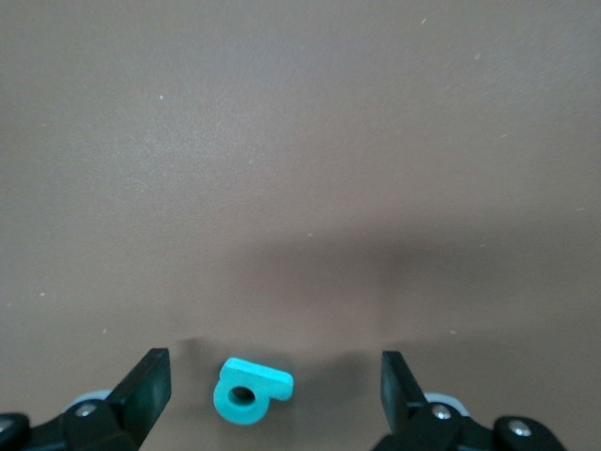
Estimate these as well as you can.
Work out how far the point at (x=467, y=183) is from the camera's viewpoint. Answer in mm. No need to be exact. about 153 millimetres
Report the depth value at the point at (x=229, y=54). Answer in mm. No need to be exact. about 152 millimetres
Less than 300 millimetres from the camera: is that where the point at (x=445, y=339) is? Reply YES or NO. YES
Along the viewing direction, how far away is the point at (x=452, y=68) in mm? No need to be exact. about 149 millimetres
Say whether the point at (x=356, y=147) is located less than 300 millimetres from the camera that shot this. Reply YES or NO. YES
